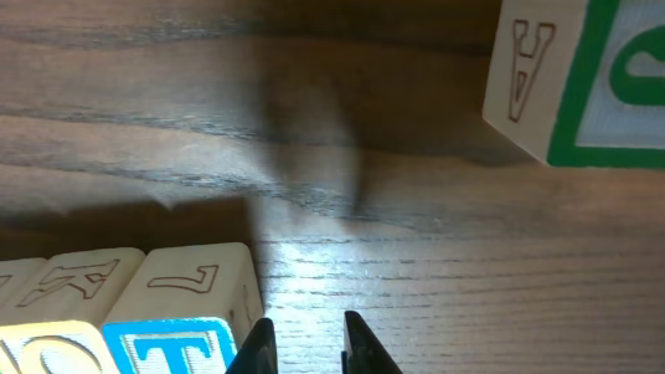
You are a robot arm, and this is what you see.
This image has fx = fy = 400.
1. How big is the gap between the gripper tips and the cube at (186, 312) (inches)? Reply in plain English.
From the fingertips, the distance to the cube at (186, 312) comes to 1.1 inches.
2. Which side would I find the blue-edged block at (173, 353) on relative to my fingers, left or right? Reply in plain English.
Aligning the TCP with the blue-edged block at (173, 353) requires a shift to the left.
